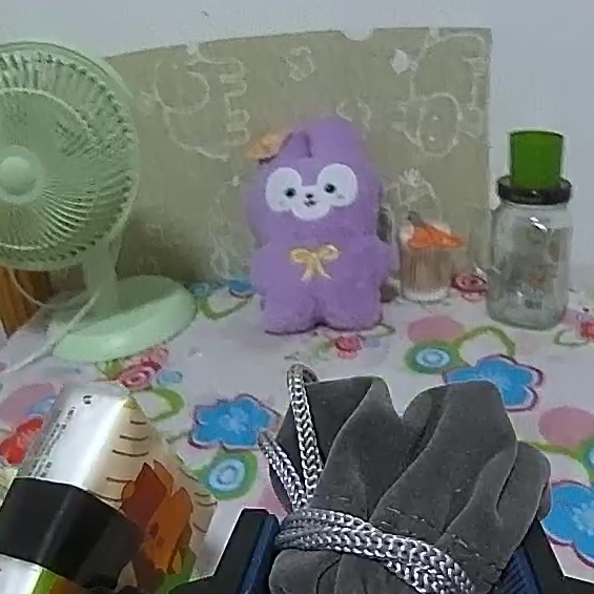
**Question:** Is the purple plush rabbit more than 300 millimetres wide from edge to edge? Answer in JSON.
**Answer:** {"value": false}

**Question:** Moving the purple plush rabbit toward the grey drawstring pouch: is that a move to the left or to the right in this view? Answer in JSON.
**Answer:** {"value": "right"}

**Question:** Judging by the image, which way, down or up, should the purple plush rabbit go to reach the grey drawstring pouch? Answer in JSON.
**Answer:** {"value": "down"}

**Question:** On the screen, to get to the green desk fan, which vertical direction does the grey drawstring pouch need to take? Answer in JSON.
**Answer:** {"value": "up"}

